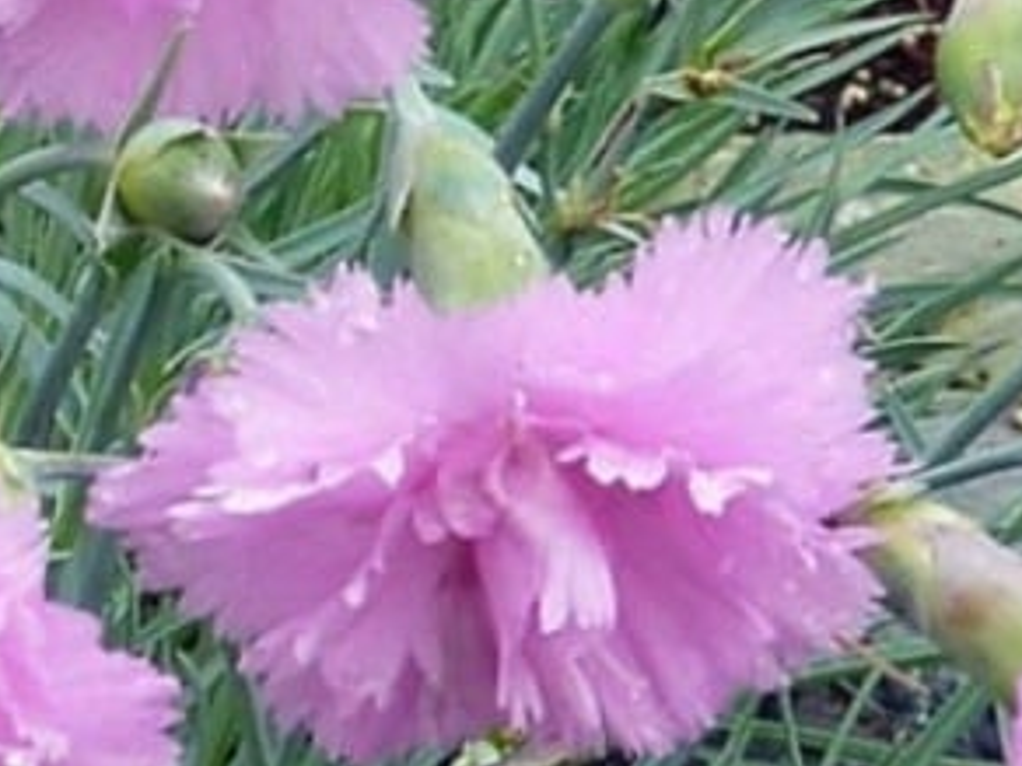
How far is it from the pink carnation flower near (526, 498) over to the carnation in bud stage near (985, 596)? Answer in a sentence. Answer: My estimate is 1.3 inches.
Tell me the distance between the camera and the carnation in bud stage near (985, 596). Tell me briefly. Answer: 12.9 inches, roughly.
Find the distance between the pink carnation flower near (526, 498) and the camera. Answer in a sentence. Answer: I'd say 12.2 inches.
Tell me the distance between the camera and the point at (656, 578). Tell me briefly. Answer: 12.4 inches from the camera.
